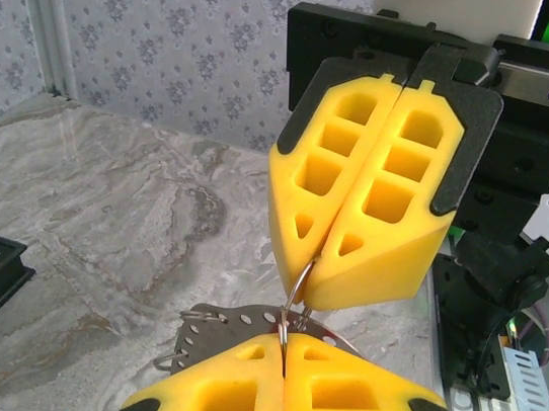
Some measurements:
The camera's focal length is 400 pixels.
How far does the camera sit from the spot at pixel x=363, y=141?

The spot at pixel x=363, y=141 is at a depth of 106 mm.

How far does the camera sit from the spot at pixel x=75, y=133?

The spot at pixel x=75, y=133 is at a depth of 660 mm.

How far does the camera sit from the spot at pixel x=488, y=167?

The spot at pixel x=488, y=167 is at a depth of 140 mm.

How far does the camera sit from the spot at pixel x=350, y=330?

The spot at pixel x=350, y=330 is at a depth of 446 mm.

